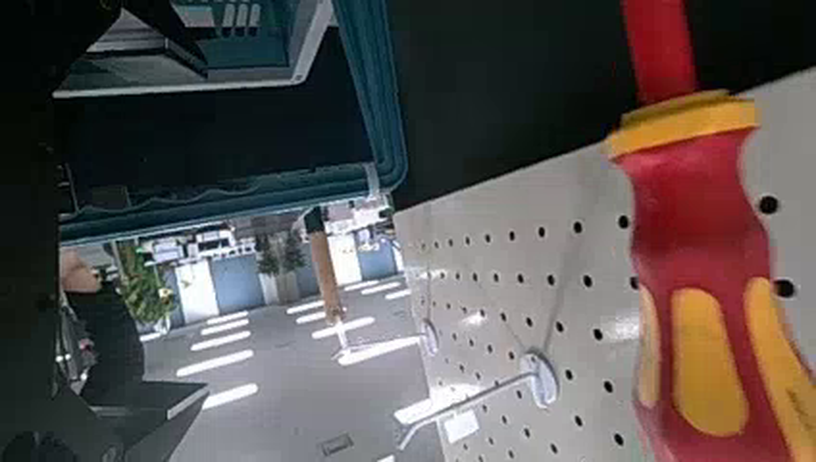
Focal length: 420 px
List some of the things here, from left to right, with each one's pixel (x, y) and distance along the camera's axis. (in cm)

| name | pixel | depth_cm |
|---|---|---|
| green potted plant | [268, 262] | 517.3 |
| green potted plant | [293, 258] | 528.1 |
| teal plastic crate | [364, 27] | 19.4 |
| metal pegboard hook | [428, 335] | 43.5 |
| white pegboard | [535, 256] | 25.5 |
| metal pegboard hook | [541, 380] | 27.0 |
| red and yellow screwdriver | [720, 376] | 7.4 |

